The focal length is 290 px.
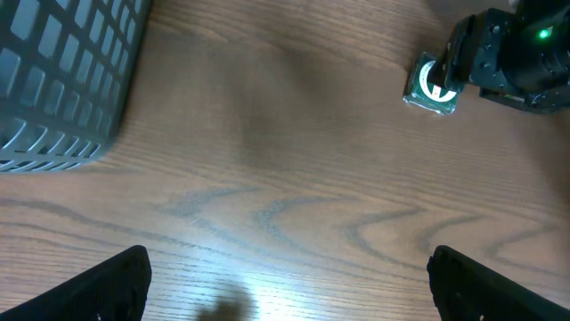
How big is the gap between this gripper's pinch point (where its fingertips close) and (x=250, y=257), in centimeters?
26.5

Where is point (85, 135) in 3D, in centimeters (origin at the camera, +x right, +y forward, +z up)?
(-18.5, 26.2, 2.3)

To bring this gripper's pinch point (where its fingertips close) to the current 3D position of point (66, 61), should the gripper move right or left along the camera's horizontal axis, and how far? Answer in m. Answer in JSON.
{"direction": "left", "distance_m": 0.163}

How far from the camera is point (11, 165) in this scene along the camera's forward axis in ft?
0.674

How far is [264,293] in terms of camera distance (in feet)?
1.116

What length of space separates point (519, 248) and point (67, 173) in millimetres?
578

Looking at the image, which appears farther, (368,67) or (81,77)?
(368,67)

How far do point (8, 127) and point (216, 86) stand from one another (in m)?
0.221

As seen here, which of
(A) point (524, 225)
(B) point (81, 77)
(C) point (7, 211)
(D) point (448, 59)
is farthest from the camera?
(A) point (524, 225)

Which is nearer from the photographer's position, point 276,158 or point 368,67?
point 276,158

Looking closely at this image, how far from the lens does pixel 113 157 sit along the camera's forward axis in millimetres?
342

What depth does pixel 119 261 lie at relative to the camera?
0.272 ft

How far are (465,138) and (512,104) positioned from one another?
0.434 ft

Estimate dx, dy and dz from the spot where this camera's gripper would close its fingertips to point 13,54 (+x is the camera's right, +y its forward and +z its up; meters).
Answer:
(-0.157, 0.071, 0.095)

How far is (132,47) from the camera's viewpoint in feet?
1.057

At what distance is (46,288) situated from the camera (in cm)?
31.7

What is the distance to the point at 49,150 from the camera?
0.225 meters

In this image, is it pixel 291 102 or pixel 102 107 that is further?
pixel 291 102

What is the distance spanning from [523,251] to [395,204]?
18.7 centimetres

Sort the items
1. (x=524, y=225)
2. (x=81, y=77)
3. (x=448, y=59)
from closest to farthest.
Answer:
(x=81, y=77)
(x=448, y=59)
(x=524, y=225)

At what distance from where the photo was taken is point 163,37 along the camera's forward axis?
367 millimetres

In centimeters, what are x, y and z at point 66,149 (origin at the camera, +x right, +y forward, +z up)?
(-19.0, 24.6, 1.0)

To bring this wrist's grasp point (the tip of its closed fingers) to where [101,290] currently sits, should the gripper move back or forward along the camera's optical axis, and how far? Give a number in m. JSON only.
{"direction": "back", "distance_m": 0.020}

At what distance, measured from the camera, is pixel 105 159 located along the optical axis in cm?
34.1

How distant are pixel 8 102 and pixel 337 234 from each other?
32.0 centimetres

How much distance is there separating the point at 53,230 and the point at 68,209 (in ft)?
0.087

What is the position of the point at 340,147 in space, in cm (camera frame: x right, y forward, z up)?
(6.9, 37.3, 1.7)
